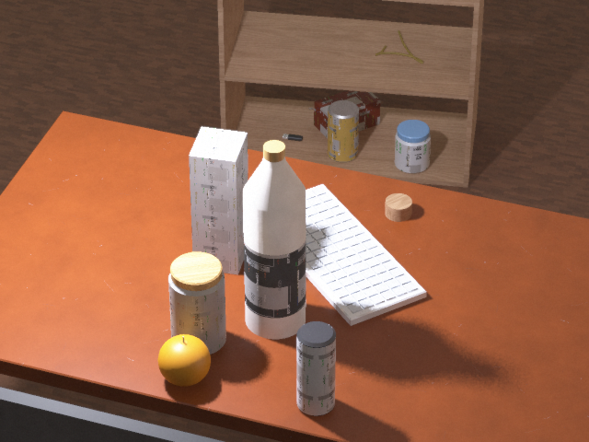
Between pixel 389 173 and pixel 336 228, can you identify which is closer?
pixel 336 228

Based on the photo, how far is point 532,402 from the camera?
298.0cm

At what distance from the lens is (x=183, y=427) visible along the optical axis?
13.007 feet

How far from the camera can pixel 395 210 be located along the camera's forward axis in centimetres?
328.6

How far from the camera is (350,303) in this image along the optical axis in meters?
3.121

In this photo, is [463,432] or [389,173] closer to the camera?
[463,432]

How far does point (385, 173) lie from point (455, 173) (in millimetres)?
149

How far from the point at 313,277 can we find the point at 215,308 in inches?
8.66

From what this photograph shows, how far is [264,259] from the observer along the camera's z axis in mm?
2996

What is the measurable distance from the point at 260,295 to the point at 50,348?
313 millimetres

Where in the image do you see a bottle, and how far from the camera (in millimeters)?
[274, 247], 2980 millimeters

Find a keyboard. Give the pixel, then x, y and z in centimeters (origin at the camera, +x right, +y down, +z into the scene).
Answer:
[352, 262], at (8.7, 6.2, 319.4)

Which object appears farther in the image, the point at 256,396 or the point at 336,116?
the point at 336,116

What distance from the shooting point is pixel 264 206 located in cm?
294.2

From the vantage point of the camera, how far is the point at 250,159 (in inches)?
134.83

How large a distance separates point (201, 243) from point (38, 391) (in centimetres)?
97.5

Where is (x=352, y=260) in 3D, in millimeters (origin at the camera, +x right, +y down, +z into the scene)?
(86, 58, 3199)

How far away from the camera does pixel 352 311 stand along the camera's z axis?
10.191 ft

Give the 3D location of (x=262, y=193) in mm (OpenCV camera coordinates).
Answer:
(-44, -37, 2940)
